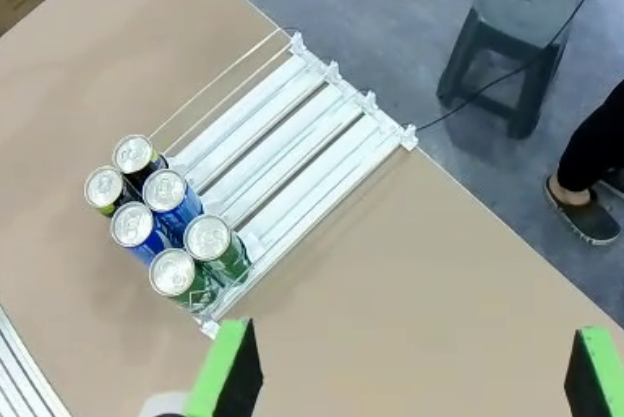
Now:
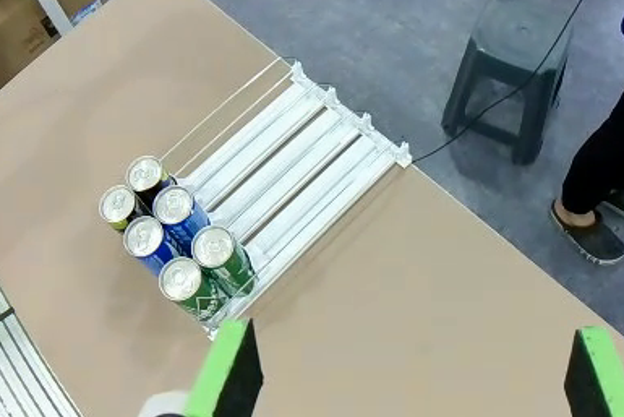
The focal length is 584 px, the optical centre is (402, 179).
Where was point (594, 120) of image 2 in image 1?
[591, 96]
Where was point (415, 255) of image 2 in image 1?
[419, 245]
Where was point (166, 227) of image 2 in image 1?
[156, 215]
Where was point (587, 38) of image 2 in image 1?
[588, 11]
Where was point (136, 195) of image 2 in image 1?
[125, 178]
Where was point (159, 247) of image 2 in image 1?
[149, 236]
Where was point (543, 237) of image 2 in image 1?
[536, 213]
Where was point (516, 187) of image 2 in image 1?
[510, 161]
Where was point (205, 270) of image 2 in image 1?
[198, 262]
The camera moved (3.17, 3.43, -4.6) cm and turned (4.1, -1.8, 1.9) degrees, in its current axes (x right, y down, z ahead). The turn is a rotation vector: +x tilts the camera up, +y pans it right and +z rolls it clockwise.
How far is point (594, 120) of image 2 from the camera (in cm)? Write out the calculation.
Match in image 1: (591, 96)
Lens distortion: too large to triangulate
Depth by eye: about 194.1 cm
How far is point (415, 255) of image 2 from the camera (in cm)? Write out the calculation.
Match in image 1: (419, 245)
Lens distortion: small
With the camera's turn undone = (419, 245) rotated by (-4.1, 1.8, -1.9) degrees = (441, 287)
Parallax in y = 287 - 255 = 32 px
Pixels from centre = 287 - 179 = 108 px
Depth = (focal length * move down - pixels from centre * move ahead) / parallax = (584 * 3.43 - 108 * (-4.6)) / 32 = (2003.12 - (-496.8)) / 32 = 2499.92 / 32 = 78.1 cm
